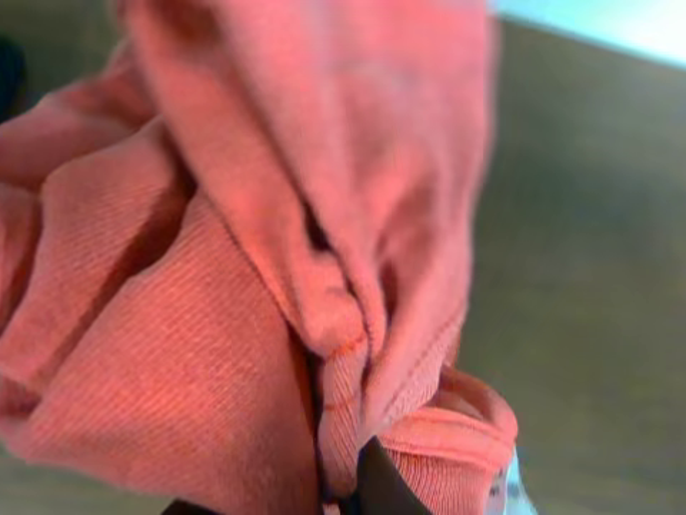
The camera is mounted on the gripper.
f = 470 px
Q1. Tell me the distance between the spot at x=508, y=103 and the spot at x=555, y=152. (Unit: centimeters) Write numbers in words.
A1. Five centimetres

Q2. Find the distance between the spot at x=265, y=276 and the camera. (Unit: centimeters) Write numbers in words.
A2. Eight centimetres

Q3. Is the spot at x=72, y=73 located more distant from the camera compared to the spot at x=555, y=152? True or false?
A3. False

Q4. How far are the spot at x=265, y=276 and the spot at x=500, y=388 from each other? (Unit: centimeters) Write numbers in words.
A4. Twenty-five centimetres

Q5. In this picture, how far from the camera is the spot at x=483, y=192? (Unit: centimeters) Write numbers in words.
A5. Thirty-five centimetres

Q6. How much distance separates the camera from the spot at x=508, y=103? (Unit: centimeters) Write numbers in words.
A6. Thirty-nine centimetres

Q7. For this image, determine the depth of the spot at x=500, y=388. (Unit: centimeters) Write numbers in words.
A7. Twenty-nine centimetres

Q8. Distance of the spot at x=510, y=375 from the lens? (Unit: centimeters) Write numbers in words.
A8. Thirty centimetres

